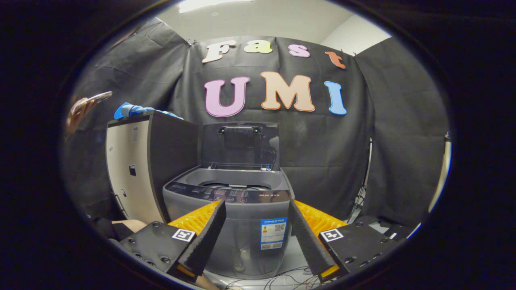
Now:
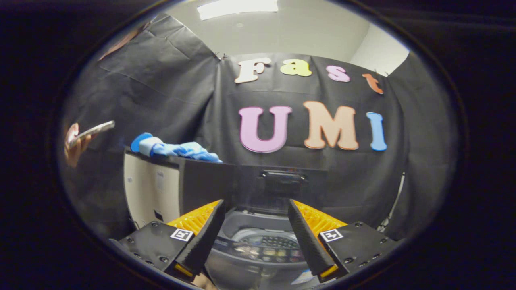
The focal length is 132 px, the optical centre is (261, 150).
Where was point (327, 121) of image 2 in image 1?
[282, 87]
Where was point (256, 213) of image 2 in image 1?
[219, 168]
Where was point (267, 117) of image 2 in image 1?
[229, 87]
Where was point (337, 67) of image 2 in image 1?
[299, 45]
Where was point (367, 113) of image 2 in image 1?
[325, 82]
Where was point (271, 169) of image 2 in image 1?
[229, 125]
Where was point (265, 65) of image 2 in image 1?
[230, 46]
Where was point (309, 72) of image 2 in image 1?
[270, 50]
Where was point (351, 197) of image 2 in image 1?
[314, 156]
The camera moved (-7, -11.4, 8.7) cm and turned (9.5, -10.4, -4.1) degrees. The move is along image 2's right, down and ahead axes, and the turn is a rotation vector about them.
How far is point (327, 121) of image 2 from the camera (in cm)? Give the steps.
Same point in image 1: (282, 87)
Lens distortion: too large to triangulate
Depth by eye ≈ 62.2 cm
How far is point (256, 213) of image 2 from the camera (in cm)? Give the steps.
Same point in image 1: (219, 168)
Lens distortion: too large to triangulate
Depth by eye ≈ 45.0 cm
